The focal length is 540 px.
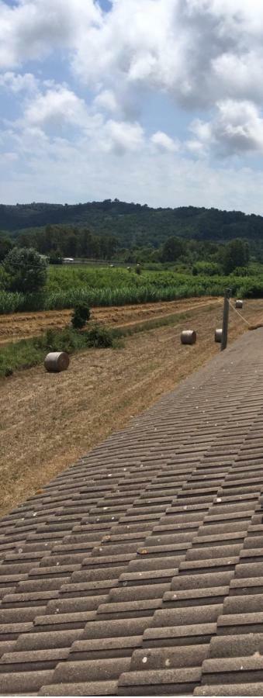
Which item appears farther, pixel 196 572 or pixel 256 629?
pixel 196 572

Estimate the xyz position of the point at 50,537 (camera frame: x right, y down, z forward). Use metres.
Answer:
(-0.94, 2.17, 6.18)

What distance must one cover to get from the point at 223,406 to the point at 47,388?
13.9 metres

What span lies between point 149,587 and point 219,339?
29909 millimetres

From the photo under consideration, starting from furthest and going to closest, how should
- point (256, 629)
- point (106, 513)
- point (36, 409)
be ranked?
point (36, 409)
point (106, 513)
point (256, 629)

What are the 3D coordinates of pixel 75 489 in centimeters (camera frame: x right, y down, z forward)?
(-81, 203, 777)

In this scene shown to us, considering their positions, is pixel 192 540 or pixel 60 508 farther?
pixel 60 508

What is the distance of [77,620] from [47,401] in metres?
17.2

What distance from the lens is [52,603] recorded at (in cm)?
459

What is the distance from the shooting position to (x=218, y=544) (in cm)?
461

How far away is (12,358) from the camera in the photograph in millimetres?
27906

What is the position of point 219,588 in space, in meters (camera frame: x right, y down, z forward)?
(0.65, 1.75, 3.92)

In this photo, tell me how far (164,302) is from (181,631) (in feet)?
196

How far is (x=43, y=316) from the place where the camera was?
46312mm

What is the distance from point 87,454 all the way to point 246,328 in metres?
32.0

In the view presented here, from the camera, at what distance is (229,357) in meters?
18.5

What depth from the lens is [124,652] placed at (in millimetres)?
3518

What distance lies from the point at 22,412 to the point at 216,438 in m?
12.8

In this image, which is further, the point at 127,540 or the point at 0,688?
the point at 127,540

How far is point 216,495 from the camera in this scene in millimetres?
5773

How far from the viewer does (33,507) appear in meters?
7.79

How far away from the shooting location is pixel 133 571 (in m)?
4.64

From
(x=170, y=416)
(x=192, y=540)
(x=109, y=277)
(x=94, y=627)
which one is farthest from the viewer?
(x=109, y=277)
